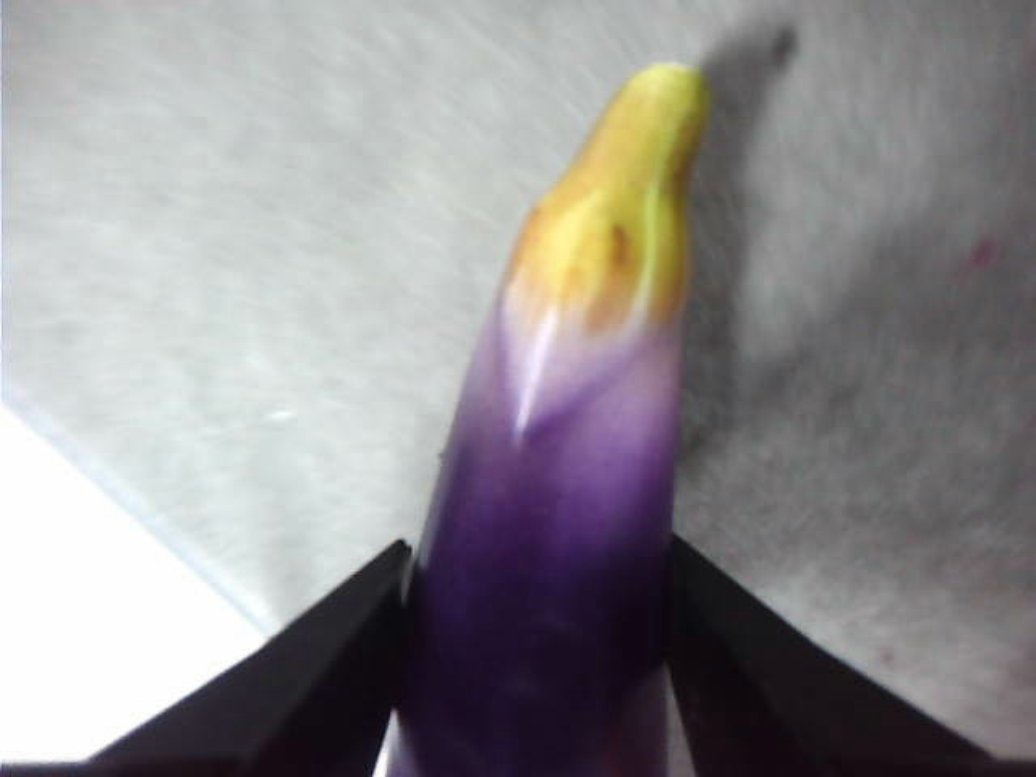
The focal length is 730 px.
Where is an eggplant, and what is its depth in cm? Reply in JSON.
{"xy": [568, 454], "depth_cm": 8.8}
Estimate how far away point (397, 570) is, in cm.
10.8
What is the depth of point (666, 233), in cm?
9.5
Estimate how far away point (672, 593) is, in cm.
10.3
